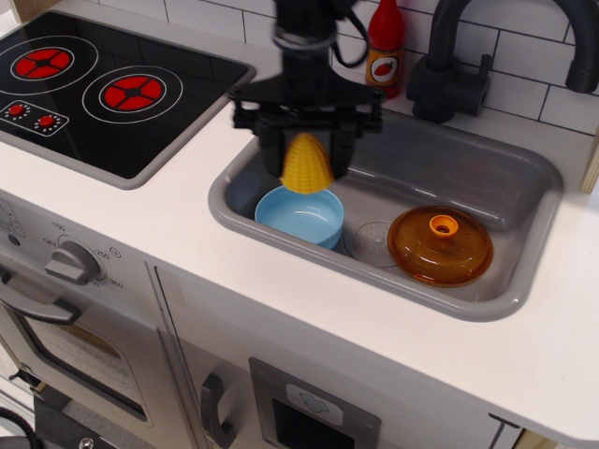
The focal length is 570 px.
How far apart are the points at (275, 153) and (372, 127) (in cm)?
6.8
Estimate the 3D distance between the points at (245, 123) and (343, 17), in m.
0.101
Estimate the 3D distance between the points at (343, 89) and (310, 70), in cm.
3.6
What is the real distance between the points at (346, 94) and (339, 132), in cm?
2.4
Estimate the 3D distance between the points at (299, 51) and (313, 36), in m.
0.011
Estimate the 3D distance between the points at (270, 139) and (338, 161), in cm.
4.9
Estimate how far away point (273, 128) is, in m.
0.373
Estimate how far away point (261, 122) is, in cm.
37.2
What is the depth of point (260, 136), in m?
0.379
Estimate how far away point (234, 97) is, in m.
0.368
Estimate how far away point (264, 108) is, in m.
0.375
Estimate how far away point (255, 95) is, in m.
0.366
